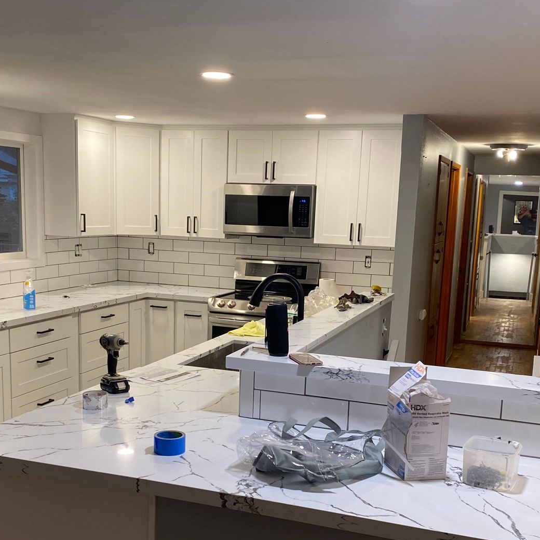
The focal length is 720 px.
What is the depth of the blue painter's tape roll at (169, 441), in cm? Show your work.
Edges: (153, 443), (185, 443)
Actual size ≈ 8.7 cm
Size in pixels = 185 - 153 = 32 px
Distance = focal length * actual size / size in pixels = 720 * 8.7 / 32 = 195.7 cm
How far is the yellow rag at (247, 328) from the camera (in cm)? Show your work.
Edges: (227, 333), (265, 333)
Actual size ≈ 19.4 cm
Size in pixels = 265 - 227 = 38 px
Distance = focal length * actual size / size in pixels = 720 * 19.4 / 38 = 367.6 cm
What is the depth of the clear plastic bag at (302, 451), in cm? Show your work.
Edges: (238, 456), (384, 444)
Actual size ≈ 37.9 cm
Size in pixels = sqrt((384 - 238)^2 + (456 - 444)^2) = 146 px
Distance = focal length * actual size / size in pixels = 720 * 37.9 / 146 = 186.9 cm
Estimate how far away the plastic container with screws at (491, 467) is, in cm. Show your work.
Edges: (462, 463), (518, 463)
Actual size ≈ 14.0 cm
Size in pixels = 518 - 462 = 56 px
Distance = focal length * actual size / size in pixels = 720 * 14.0 / 56 = 180.0 cm
